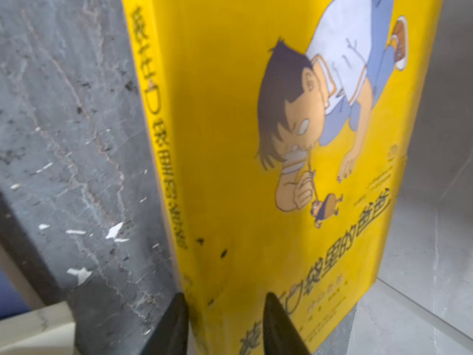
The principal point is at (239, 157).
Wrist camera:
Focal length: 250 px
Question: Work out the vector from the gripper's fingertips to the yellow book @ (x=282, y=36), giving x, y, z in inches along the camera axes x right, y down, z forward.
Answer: [0.7, -3.4, -0.8]

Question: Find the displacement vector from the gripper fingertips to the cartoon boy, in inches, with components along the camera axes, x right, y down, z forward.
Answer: [1.4, -3.0, -0.2]

